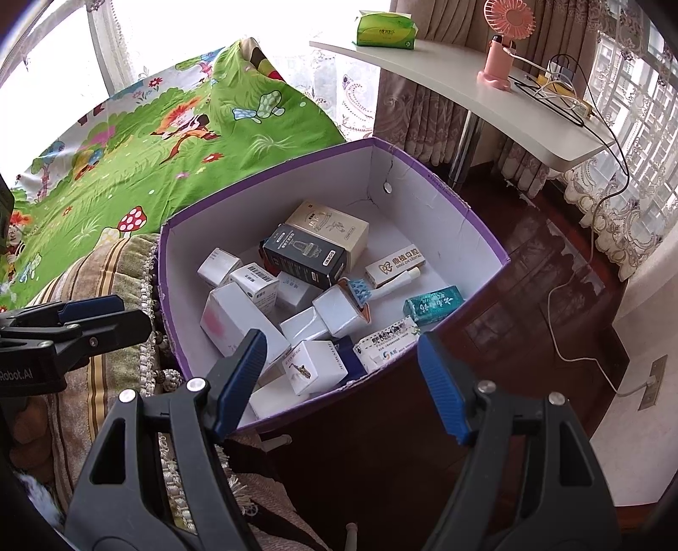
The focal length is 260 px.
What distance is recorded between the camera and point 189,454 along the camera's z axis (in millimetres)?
44

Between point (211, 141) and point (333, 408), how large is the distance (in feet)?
2.53

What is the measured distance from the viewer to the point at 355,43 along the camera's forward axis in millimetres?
434

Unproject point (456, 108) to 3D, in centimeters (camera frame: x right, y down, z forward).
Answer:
(48.3, -66.2, 89.7)

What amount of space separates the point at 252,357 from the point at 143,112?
0.74 metres

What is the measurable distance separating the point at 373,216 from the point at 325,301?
0.602 ft

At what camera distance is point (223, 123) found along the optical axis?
0.37 m

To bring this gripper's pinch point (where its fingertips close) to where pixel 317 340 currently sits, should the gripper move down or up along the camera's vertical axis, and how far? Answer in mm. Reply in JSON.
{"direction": "down", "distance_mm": 40}

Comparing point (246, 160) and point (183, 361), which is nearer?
point (183, 361)

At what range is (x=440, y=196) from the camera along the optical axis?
282mm

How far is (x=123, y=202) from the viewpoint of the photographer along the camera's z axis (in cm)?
29.1

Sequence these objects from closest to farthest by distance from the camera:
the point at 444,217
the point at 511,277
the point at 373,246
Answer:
the point at 444,217 → the point at 373,246 → the point at 511,277

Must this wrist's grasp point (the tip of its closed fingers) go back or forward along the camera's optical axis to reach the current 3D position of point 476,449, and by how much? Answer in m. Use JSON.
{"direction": "back", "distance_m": 0.082}

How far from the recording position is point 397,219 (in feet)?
1.23

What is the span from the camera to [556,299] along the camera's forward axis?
886mm

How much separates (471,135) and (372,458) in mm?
989

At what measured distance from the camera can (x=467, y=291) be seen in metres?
0.29

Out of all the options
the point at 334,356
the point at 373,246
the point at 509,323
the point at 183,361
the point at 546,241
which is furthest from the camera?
the point at 546,241

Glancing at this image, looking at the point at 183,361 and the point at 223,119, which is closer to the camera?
the point at 183,361

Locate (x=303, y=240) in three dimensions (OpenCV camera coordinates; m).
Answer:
(-0.042, -0.024, 0.276)

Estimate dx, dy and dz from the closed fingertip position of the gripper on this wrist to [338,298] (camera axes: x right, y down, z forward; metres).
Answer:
(-0.005, -0.001, 0.131)

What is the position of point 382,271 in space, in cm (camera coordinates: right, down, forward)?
(4.8, 1.1, 32.4)

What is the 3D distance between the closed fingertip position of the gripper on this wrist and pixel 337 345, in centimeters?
14.1

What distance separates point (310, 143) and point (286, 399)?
1.045ft

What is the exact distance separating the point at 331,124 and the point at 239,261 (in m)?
0.23

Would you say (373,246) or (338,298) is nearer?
(338,298)

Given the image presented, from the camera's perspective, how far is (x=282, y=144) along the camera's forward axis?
33.5cm
